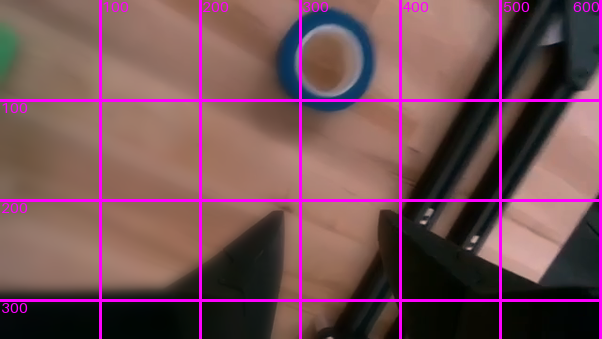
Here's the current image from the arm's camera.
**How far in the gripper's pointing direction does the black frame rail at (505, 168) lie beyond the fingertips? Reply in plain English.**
Along the gripper's pointing direction, the black frame rail at (505, 168) lies ahead of the fingertips by 13.5 cm.

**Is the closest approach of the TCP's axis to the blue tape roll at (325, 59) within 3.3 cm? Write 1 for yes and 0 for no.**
0

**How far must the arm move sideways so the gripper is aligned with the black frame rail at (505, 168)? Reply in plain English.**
To be in line with the black frame rail at (505, 168), the fingertips should slide 15.1 cm right.

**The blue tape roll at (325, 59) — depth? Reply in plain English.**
The image puts the blue tape roll at (325, 59) at a depth of 20.9 cm.

